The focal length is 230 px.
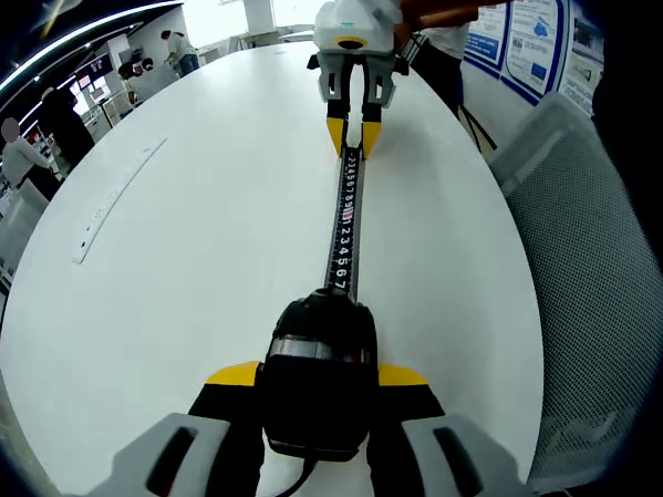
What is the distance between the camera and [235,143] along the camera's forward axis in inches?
11.78

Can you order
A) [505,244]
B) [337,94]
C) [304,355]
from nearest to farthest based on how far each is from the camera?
[304,355], [505,244], [337,94]

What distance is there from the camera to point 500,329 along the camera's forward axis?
0.151 meters

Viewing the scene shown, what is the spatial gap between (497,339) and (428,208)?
14.3 centimetres

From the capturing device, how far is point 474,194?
0.783 ft

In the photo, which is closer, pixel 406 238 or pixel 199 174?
pixel 406 238

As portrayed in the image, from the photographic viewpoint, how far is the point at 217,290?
6.81 inches

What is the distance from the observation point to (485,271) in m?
0.182

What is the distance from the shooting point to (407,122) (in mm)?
334

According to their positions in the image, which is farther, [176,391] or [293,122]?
[293,122]

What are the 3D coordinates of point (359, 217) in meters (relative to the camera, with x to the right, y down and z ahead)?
(0.025, -0.028, 0.211)

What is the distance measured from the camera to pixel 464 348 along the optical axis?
14.6cm

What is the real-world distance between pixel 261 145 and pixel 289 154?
0.052 m

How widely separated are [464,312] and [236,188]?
0.258 meters

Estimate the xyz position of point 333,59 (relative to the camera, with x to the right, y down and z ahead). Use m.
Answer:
(0.004, -0.213, 0.197)

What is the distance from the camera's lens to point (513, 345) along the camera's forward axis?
14.2 cm

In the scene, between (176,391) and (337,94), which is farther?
(337,94)

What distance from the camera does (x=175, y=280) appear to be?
0.177 meters

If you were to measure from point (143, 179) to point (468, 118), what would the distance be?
3.048m

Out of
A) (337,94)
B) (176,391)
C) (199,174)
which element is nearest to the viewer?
(176,391)

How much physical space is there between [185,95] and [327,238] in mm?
784

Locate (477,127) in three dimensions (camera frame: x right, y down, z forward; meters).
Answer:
(1.655, -1.389, 2.001)

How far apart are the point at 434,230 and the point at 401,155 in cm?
12.3
